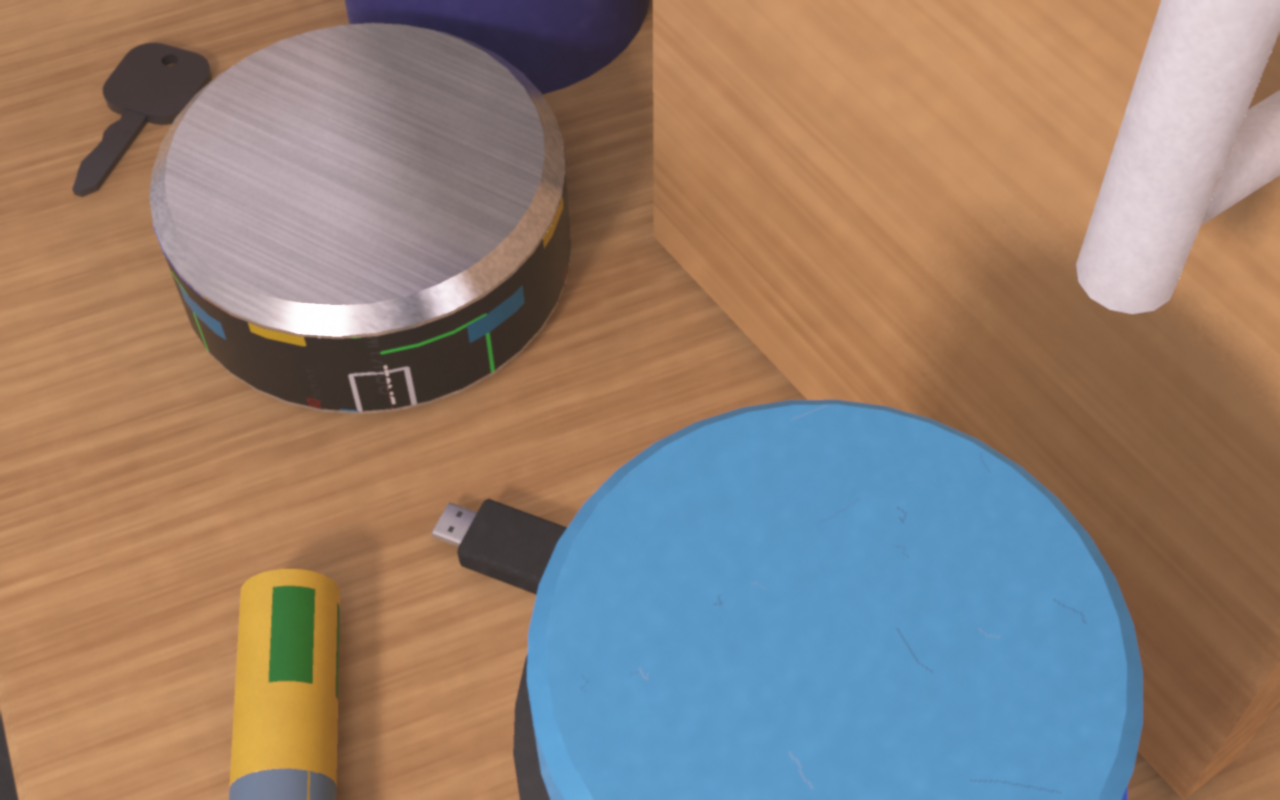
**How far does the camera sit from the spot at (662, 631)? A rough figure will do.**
Roughly 7 inches.

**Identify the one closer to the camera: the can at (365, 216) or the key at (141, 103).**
The can.

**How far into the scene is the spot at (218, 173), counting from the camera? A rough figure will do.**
Roughly 14 inches.

